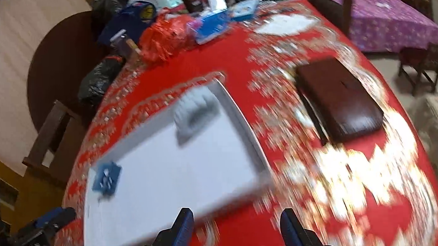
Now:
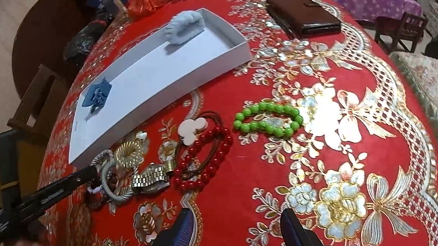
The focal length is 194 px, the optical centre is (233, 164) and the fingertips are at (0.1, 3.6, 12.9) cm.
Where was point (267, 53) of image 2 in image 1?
[294, 174]
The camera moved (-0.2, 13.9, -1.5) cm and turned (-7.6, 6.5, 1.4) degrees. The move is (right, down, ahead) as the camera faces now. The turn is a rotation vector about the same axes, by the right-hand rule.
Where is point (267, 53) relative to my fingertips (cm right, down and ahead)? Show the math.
Match in image 1: (294, 174)
Lens distortion: too large to triangulate
Depth by eye ≈ 24.2 cm
Right of the camera ≈ 4.8 cm
Down from the camera ≈ -15.9 cm
From the fingertips = (right, down, depth) − fingertips = (4.8, -15.9, 24.2) − (0.1, 3.6, 12.9) = (4.7, -19.5, 11.3) cm
Between the fingers? no
